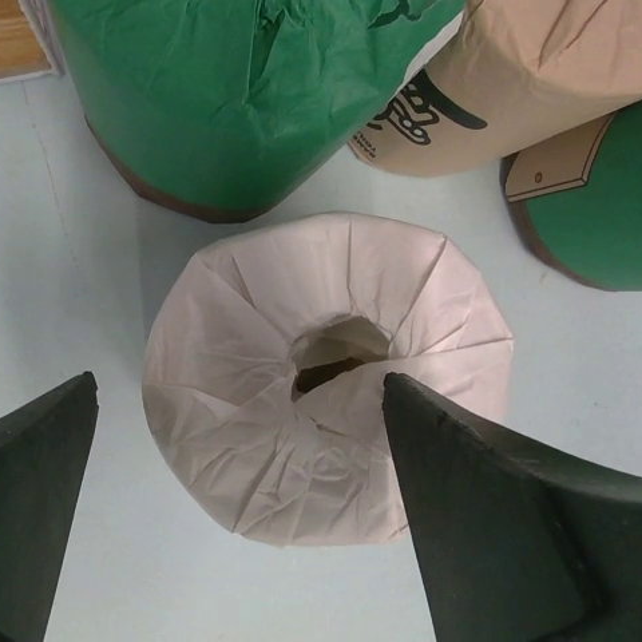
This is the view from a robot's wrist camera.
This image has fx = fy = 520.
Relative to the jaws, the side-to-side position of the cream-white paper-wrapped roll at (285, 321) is 1.3 cm right.
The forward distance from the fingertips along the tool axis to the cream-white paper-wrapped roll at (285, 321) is 0.9 cm.
